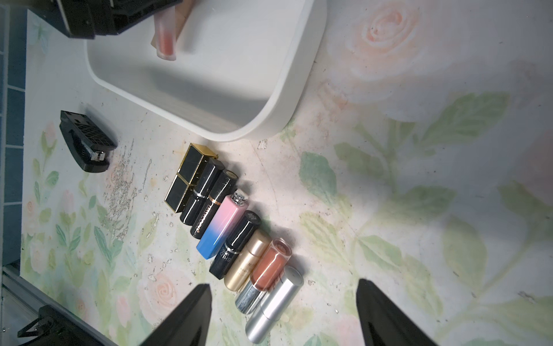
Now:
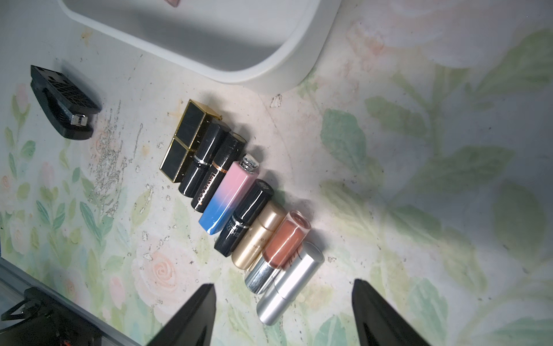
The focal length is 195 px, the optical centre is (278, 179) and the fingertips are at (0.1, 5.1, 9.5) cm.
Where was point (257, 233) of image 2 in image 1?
[245, 259]
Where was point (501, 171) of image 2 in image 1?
[446, 208]
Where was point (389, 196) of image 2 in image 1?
[357, 227]
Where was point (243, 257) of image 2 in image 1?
[234, 279]
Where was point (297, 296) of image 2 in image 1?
[280, 316]
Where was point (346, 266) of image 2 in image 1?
[323, 289]
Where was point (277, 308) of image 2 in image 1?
[263, 327]
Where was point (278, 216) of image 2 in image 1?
[263, 244]
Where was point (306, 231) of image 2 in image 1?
[287, 258]
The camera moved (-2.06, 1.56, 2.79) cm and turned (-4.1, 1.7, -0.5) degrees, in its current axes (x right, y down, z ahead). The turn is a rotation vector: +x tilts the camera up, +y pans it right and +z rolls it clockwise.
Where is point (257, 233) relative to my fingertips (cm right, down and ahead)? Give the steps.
In image 1: (245, 259)
Lens distortion: small
Corrected for the turn = (245, 259) rotated by (4.1, -1.7, 0.5) degrees = (239, 243)
Disparity in x = 239 - 257 = -18 px
Pixels from centre = 239 - 278 = -39 px
Depth = (focal length * move right - pixels from centre * move ahead) / disparity = (195 * (-2.06) - (-39) * 2.79) / (-18) = (-401.7 - (-108.81)) / (-18) = -292.89 / (-18) = 16.3 cm
Right of the camera ~ -1.8 cm
Down from the camera ~ 4.3 cm
From the fingertips = (right, down, depth) - fingertips = (-1.8, 4.3, 16.3) - (0.1, 5.1, 9.5) = (-1.9, -0.8, 6.8) cm
Between the fingers? no
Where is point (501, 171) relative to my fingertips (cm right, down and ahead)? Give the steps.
In image 1: (446, 208)
Lens distortion: small
Corrected for the turn = (446, 208) rotated by (4.1, -1.7, 0.5) degrees = (435, 195)
Disparity in x = 435 - 501 = -66 px
Pixels from centre = 435 - 278 = 157 px
Depth = (focal length * move right - pixels from centre * move ahead) / disparity = (195 * (-2.06) - 157 * 2.79) / (-66) = (-401.7 - 438.03) / (-66) = -839.73 / (-66) = 12.7 cm
Right of the camera = (x - centre x) * depth / focal length = (501 - 278) * 12.7 / 195 = 14.5 cm
Down from the camera = (y - centre y) * depth / focal length = (171 - 179) * 12.7 / 195 = -0.5 cm
From the fingertips = (right, down, depth) - fingertips = (14.5, -0.5, 12.7) - (0.1, 5.1, 9.5) = (14.4, -5.6, 3.2) cm
Between the fingers? no
